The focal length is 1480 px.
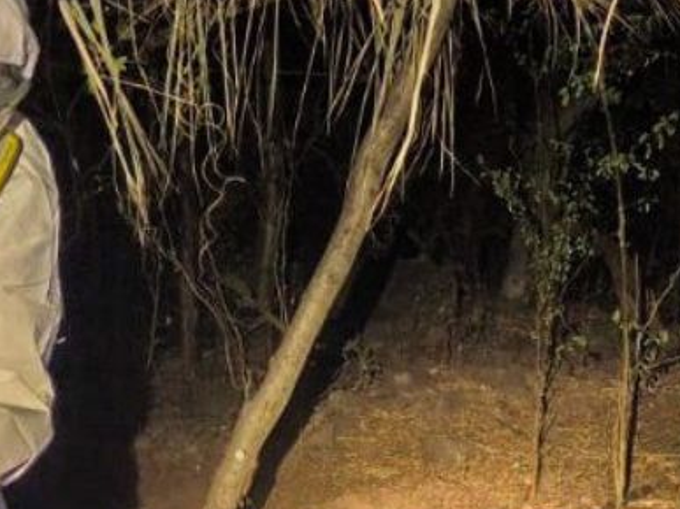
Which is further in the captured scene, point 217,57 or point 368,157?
point 217,57

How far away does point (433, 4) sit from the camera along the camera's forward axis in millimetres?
3459

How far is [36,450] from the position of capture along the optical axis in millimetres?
3109

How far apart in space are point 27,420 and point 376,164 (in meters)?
1.67

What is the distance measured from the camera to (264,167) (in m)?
6.73

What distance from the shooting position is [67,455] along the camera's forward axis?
7154mm

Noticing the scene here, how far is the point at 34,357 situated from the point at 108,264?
5694 mm

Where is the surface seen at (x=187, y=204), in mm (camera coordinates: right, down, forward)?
(-724, -233, 7190)

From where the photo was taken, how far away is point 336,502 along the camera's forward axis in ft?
21.8

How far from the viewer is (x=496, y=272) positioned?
10.7 m

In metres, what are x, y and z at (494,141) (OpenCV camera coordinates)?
(1.10, -0.80, 10.54)

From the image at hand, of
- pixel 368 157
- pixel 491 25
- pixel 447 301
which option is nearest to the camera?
pixel 368 157

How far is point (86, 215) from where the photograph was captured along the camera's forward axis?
27.3ft

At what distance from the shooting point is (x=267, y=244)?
25.3 ft

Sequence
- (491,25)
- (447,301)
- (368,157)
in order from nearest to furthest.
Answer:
1. (368,157)
2. (491,25)
3. (447,301)

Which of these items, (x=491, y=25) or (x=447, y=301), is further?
(x=447, y=301)

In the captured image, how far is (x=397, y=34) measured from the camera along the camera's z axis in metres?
4.00

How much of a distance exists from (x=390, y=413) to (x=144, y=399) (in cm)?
134

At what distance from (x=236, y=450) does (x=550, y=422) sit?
3501mm

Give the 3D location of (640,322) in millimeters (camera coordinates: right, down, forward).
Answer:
(1421, 319, 6923)

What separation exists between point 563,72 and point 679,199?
3.27 m

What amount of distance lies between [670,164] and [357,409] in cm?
302

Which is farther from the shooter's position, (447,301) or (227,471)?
(447,301)
